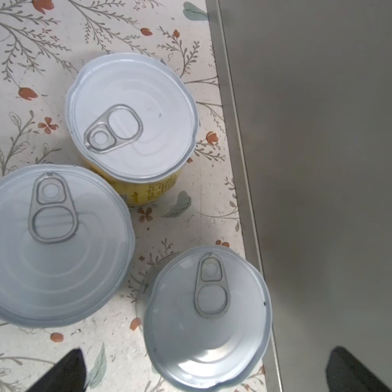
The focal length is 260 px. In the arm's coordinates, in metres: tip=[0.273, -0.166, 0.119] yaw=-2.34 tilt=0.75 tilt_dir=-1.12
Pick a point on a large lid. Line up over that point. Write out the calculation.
Large lid: pixel (48, 246)
Going straight down, the gripper lands at: (176, 338)
Gap right in the image ≈ -0.066 m
Gap up in the image ≈ 0.043 m
Image right, in the arm's axes = (cos(yaw), sin(yaw)) = (cos(-2.34), sin(-2.34)) = (-0.696, -0.718)
Image up, in the arm's axes = (-sin(yaw), cos(yaw)) = (0.718, -0.696)
Move = gap right × image right + gap up × image up = -0.066 × (-0.696, -0.718) + 0.043 × (0.718, -0.696) = (0.077, 0.017) m
New position = tip + move = (0.273, -0.166) + (0.077, 0.017) = (0.350, -0.149) m
Length of the move = √(0.077² + 0.017²) = 0.079 m
Lined up before the move (within 0.02 m)? 0.079 ≥ 0.02, so no
